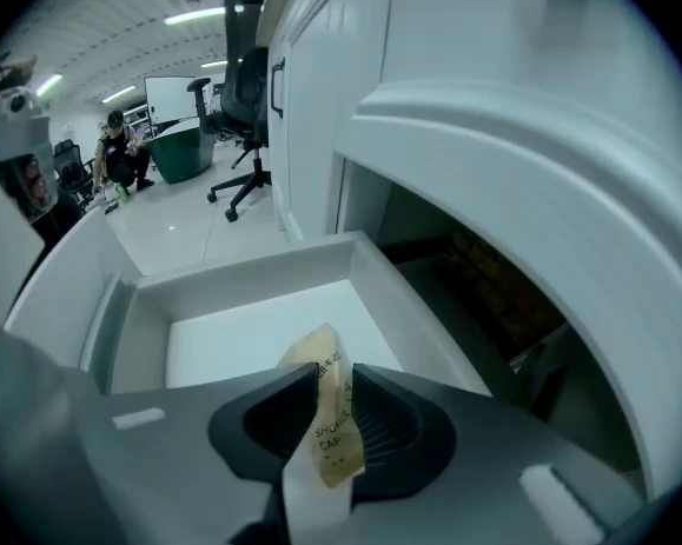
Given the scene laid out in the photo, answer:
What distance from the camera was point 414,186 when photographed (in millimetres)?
75

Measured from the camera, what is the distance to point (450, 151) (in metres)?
0.051

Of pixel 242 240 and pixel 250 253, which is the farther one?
pixel 242 240

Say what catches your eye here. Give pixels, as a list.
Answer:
- yellowish packet (335, 442)

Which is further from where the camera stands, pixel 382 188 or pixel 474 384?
pixel 382 188

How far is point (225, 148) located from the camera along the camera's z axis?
8.917 ft

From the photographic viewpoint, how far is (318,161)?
18.1 centimetres

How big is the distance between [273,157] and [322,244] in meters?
0.550

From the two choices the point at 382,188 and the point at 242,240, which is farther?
the point at 242,240

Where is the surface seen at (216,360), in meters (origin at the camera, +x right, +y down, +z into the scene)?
(-0.111, 0.079, 0.127)

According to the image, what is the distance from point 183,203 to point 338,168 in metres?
1.503

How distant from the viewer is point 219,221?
83.2cm

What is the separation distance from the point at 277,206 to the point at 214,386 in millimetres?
734

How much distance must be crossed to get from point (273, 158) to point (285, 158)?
26.0 centimetres

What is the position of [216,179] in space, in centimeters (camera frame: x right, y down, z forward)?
(-116.1, -89.0, 134.8)

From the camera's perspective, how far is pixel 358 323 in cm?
17.4

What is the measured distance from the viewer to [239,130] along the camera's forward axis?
0.633m

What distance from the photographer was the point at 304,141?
0.695 feet
